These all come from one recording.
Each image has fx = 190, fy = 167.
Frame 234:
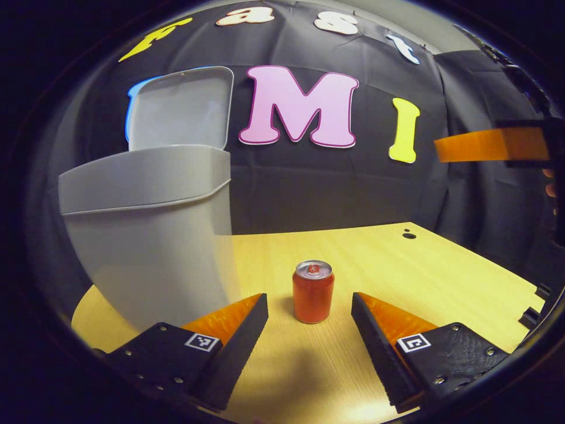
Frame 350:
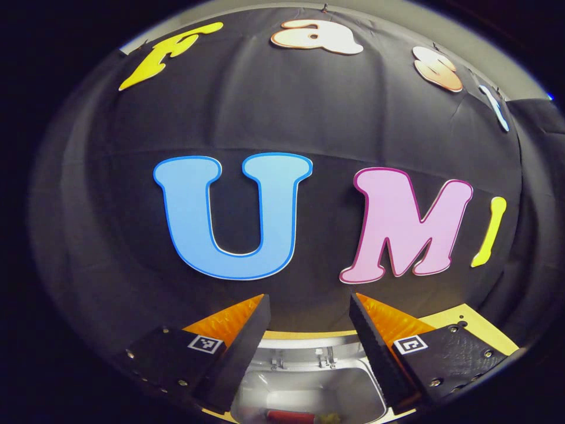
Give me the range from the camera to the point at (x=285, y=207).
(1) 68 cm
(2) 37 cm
2
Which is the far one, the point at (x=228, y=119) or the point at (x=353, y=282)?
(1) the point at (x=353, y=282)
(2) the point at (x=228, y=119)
1
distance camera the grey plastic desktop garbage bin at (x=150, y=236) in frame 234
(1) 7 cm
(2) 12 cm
2
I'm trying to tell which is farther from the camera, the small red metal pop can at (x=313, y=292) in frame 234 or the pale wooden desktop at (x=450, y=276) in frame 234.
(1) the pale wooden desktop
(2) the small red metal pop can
1
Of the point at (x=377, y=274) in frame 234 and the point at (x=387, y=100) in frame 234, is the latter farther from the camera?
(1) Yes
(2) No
1
